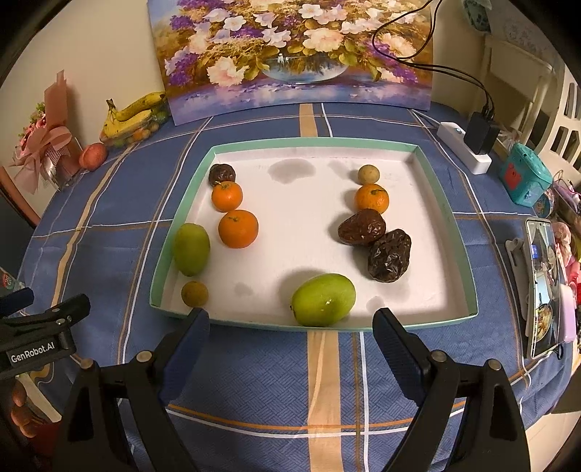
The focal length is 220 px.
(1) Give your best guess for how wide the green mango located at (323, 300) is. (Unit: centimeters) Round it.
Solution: 5 cm.
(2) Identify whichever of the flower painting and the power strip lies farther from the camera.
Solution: The flower painting.
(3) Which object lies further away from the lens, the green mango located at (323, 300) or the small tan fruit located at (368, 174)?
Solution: The small tan fruit.
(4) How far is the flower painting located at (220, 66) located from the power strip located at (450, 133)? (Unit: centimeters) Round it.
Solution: 45 cm.
